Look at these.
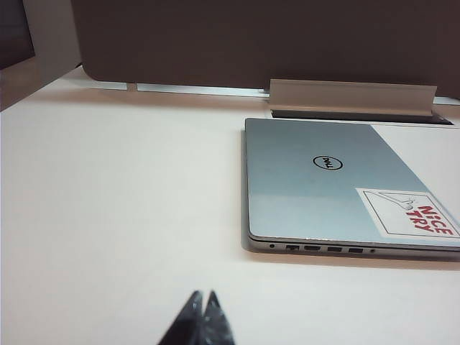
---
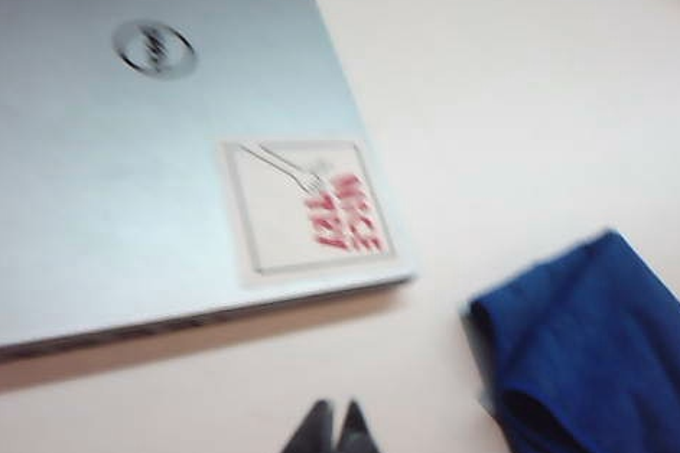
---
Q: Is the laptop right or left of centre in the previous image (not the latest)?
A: right
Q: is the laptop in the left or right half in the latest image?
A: left
